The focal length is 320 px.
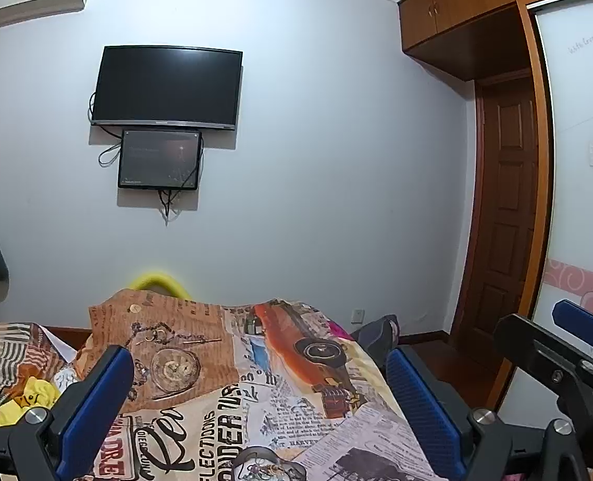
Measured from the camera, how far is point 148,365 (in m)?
0.680

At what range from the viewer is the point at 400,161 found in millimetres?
1954

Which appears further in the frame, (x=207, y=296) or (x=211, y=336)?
(x=207, y=296)

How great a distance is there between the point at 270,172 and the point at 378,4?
149.8cm

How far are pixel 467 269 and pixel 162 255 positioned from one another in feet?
6.791

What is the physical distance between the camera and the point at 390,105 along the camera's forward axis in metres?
1.873

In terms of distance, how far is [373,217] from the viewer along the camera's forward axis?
76.38 inches

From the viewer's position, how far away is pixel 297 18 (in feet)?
5.222

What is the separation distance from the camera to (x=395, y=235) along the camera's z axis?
2.018m

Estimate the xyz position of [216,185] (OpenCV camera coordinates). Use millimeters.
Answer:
(-405, -285, 1590)

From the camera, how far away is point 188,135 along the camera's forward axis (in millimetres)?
1429

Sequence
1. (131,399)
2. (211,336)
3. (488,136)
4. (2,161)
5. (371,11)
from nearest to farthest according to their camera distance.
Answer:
(131,399), (211,336), (2,161), (371,11), (488,136)

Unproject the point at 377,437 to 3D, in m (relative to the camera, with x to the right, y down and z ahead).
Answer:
(0.146, 0.327, 0.457)

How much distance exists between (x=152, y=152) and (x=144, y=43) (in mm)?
653

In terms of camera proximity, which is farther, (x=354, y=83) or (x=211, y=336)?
(x=354, y=83)

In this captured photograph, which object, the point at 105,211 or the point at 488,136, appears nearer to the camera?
the point at 105,211

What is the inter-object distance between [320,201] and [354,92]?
71.3cm

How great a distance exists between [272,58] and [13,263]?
1838 mm

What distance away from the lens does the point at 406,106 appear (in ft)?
6.299

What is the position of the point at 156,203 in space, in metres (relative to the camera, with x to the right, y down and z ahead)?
(-0.697, -0.195, 1.495)

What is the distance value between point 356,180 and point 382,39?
1.026 meters

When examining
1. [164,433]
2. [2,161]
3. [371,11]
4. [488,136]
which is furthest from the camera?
[488,136]

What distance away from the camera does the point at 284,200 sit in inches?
68.03
